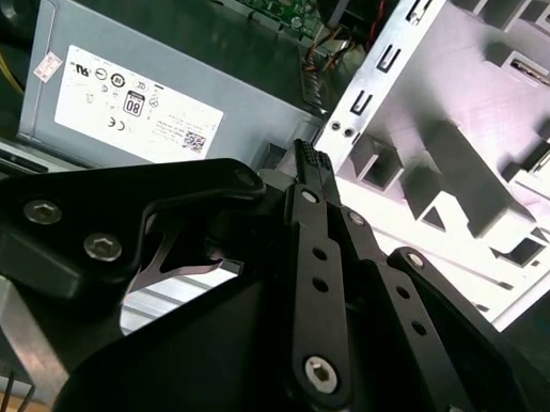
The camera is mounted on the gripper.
Which way must the grey metal power supply box at (x=150, y=74) move to be centred horizontally in the photo, right or left?
Answer: right
what's the camera-frame offset from the label at (x=109, y=104) to the grey metal power supply box at (x=150, y=74) (left/right, up/down, forward/back)? [millimetres] A rough figure will do.
Answer: 23 right, then 12 up, then 9 back
